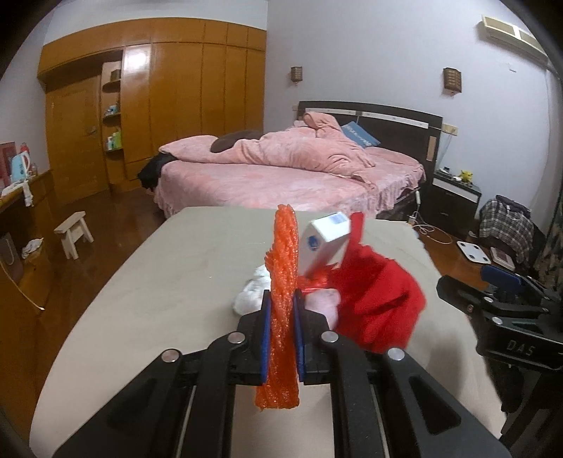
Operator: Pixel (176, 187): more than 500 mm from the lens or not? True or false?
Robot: True
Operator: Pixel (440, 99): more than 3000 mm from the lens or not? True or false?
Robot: False
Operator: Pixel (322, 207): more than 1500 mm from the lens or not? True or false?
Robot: False
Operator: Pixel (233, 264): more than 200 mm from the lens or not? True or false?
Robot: True
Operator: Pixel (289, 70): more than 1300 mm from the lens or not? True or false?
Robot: True
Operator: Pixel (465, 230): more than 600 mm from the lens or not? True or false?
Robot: True
